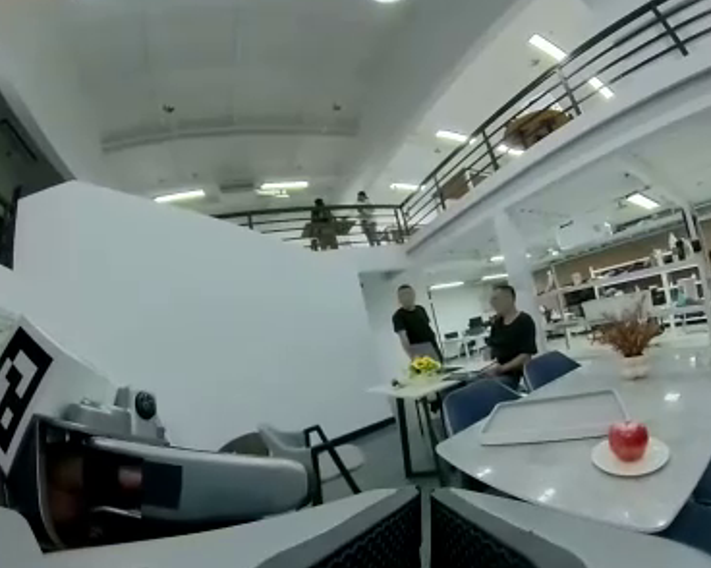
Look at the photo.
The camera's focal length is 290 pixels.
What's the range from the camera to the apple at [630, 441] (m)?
0.317 m

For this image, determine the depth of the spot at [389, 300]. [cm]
573.0 cm

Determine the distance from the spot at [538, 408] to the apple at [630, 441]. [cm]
42.4 cm

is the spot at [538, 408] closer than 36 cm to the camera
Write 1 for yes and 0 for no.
0

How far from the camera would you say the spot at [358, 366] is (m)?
3.427 m

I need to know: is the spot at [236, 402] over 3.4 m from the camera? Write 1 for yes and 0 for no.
0

